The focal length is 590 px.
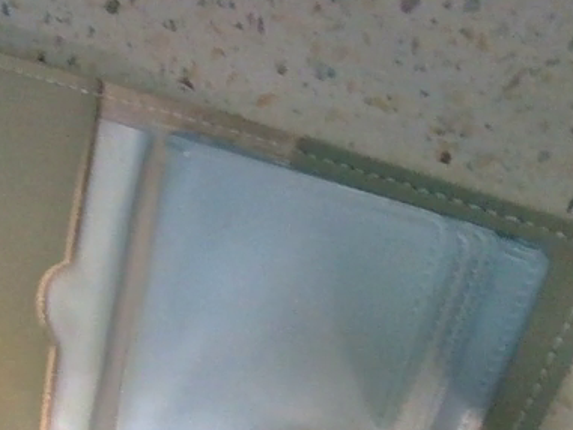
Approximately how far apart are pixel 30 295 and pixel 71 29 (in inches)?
2.58

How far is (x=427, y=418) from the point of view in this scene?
111 millimetres

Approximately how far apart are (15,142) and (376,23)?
89mm

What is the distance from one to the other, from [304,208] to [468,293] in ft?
0.111

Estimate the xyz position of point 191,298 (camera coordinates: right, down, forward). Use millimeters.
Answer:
(-21, 18, 127)

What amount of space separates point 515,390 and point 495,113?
0.049m

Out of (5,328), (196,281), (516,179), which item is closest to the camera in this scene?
(516,179)

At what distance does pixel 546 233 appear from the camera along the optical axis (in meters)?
0.104

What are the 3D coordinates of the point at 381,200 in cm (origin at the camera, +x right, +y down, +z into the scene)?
(1.7, -0.2, 11.0)

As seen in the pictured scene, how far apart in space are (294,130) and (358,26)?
2.2cm

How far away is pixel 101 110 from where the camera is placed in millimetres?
132

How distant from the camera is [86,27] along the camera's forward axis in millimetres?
132

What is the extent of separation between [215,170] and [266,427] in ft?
0.180

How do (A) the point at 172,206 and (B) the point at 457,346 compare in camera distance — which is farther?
(A) the point at 172,206

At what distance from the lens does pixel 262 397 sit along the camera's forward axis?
4.76 inches

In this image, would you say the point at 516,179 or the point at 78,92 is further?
the point at 78,92

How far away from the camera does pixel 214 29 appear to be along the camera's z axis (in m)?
0.121

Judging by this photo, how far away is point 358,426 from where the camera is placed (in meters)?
0.114

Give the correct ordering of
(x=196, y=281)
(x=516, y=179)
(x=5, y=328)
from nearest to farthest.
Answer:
1. (x=516, y=179)
2. (x=196, y=281)
3. (x=5, y=328)

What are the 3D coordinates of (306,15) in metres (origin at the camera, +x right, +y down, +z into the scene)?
(0.003, -0.037, 0.115)

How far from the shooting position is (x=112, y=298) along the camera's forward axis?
13.5 cm

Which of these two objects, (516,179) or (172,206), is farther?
(172,206)

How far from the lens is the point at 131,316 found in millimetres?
133
